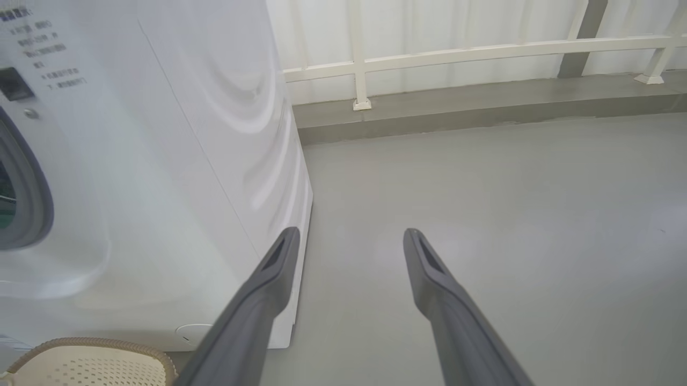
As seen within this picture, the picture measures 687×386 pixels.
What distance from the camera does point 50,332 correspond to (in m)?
0.414

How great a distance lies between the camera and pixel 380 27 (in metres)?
1.000

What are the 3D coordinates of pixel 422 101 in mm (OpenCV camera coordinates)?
(334, -464, 1072)

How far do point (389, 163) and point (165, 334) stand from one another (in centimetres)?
74.8

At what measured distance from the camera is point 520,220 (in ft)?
2.065

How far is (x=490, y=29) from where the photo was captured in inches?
38.49

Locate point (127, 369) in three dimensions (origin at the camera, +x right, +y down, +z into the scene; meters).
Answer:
(-0.348, 0.253, 0.415)

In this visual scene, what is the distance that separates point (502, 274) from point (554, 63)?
112.5 centimetres

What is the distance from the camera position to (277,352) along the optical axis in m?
0.467

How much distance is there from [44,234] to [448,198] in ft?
2.530

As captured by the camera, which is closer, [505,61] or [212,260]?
[212,260]

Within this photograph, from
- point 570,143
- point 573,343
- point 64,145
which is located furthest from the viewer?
point 570,143

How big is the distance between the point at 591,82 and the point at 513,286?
1.116 meters

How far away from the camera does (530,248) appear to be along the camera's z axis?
0.564 m

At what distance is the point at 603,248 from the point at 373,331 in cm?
52.4

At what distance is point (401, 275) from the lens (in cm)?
55.6

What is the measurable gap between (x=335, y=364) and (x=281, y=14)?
3.733 feet

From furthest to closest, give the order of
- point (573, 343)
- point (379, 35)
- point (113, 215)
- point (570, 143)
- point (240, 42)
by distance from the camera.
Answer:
1. point (379, 35)
2. point (570, 143)
3. point (573, 343)
4. point (240, 42)
5. point (113, 215)

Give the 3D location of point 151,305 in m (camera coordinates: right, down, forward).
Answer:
(-0.252, 0.121, 0.345)

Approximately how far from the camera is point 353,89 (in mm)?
1152

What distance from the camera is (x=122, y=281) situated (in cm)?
30.7

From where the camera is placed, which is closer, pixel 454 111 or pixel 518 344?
pixel 518 344

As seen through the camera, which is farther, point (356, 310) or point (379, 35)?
point (379, 35)
